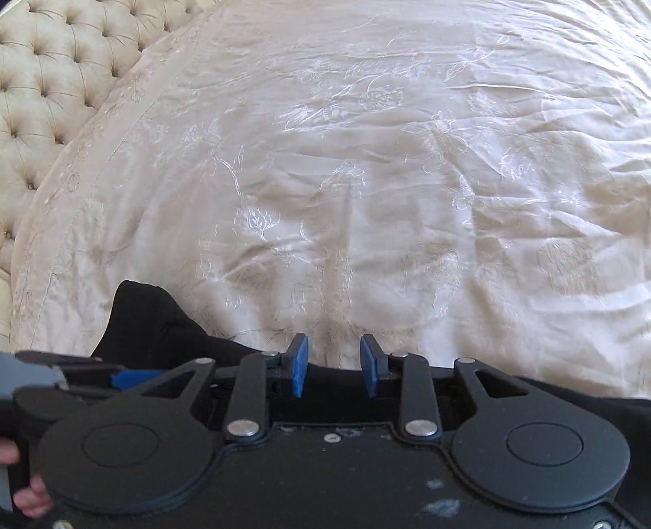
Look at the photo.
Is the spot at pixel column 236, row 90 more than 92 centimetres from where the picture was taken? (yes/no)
No.

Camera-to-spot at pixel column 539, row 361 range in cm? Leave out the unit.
16.3

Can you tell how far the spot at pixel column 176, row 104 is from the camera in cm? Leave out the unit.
51.5

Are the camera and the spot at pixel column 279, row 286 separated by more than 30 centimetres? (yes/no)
No.

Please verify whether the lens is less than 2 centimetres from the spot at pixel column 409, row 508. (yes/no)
No.

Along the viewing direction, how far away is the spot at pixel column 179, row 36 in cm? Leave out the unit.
66.5

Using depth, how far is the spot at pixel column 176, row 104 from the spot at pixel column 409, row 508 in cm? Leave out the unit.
70.4

